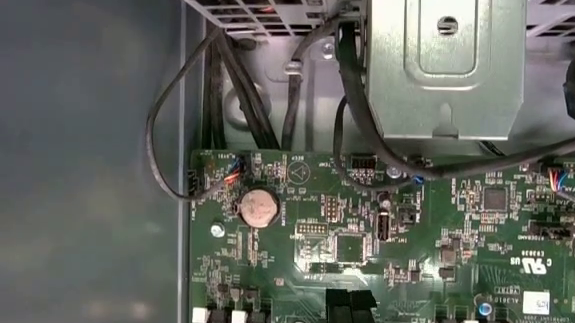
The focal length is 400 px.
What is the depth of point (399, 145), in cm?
21.3
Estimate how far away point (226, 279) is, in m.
0.216
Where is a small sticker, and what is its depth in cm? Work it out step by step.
Location: (535, 302)
Edge pixels: (523, 303), (549, 303)
Apparent size = 549 - 523 = 26 px
True size ≈ 1.3 cm
Depth = focal length × true size / apparent size = 400 × 1.3 / 26 = 20.0 cm
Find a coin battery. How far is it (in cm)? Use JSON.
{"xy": [258, 207], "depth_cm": 20.8}
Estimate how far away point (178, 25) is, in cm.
20.3
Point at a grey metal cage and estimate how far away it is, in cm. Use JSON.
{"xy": [445, 44], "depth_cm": 12.4}
